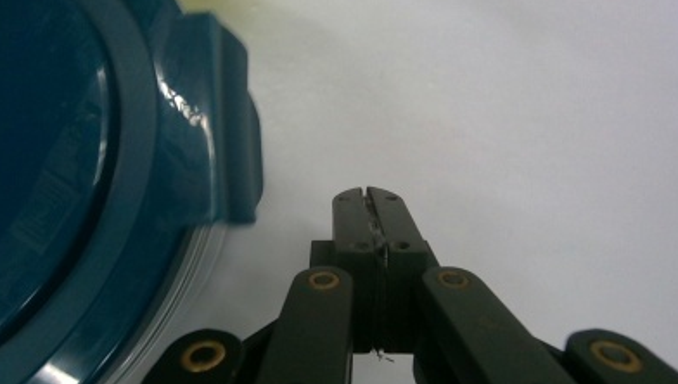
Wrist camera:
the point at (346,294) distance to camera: 6.7 cm
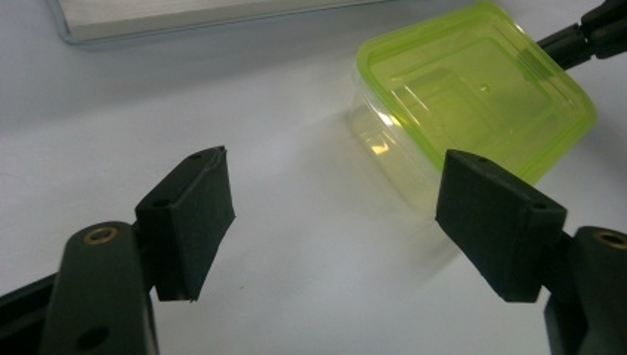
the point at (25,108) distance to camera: 15.4 cm
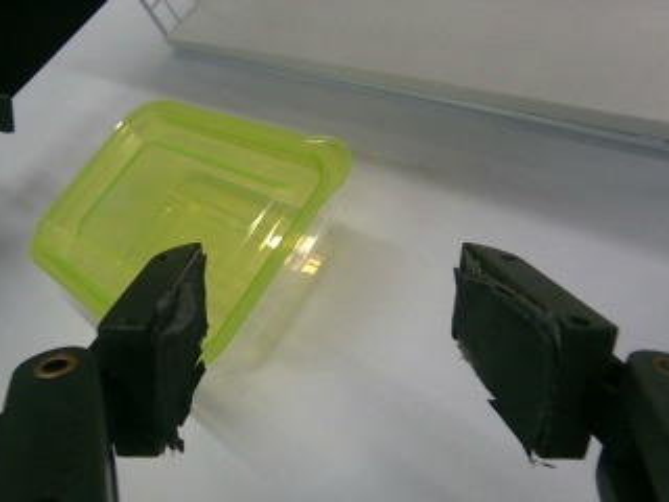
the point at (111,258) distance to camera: 21.7 cm
